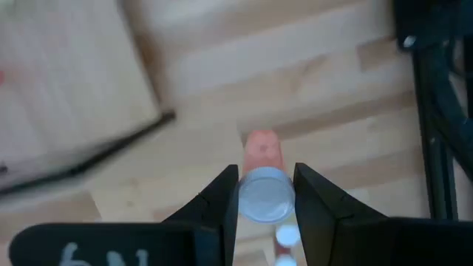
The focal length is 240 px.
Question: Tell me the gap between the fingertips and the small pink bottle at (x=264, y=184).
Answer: 0.015 metres.

